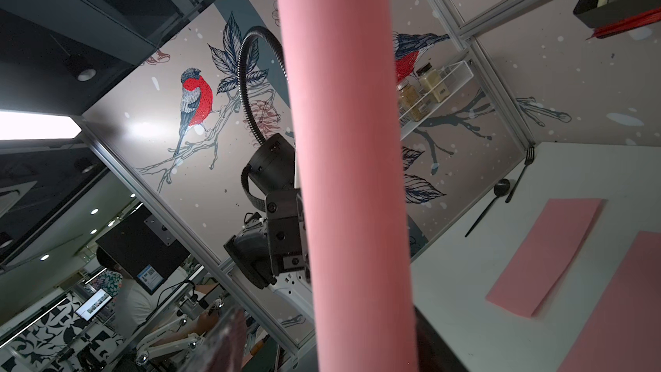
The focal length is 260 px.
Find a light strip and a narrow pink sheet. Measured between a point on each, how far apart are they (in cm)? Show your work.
Light strip: pixel (46, 126), depth ~ 56.2 cm
Narrow pink sheet: pixel (543, 256), depth ~ 56.2 cm
Offset across the image ~ 109.4 cm
Depth offset = 56.2 - 56.2 = 0.0 cm
Straight-line distance = sqrt(offset across the image**2 + depth offset**2) = sqrt(109.4**2 + 0.0**2) = 109.4 cm
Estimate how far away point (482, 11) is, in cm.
73.3
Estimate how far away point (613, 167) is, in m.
0.606
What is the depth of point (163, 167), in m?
0.784
